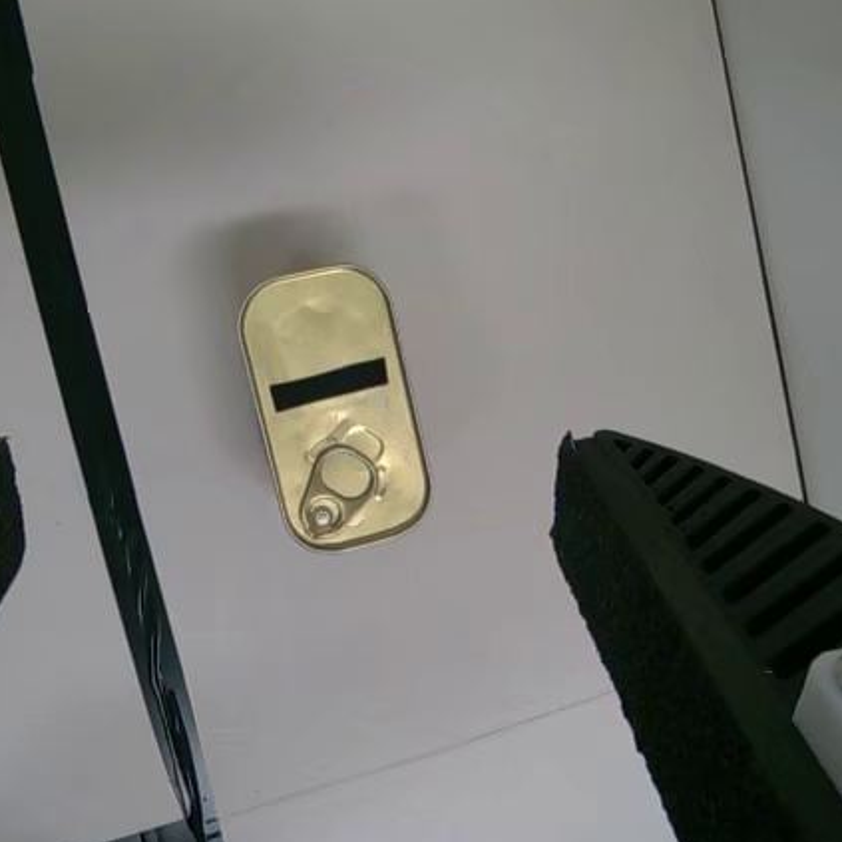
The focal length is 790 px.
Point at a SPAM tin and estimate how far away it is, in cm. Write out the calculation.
Position in the image: (339, 411)
Opposite edges: (303, 271), (365, 543)
Apparent span = sqrt((365 - 303)^2 + (543 - 271)^2) = 279 px
Real span: about 10.0 cm
Depth = focal length * real span / apparent span = 790 * 10.0 / 279 = 28.3 cm
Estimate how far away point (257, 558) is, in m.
0.325
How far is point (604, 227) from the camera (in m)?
0.351
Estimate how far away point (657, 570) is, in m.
0.083
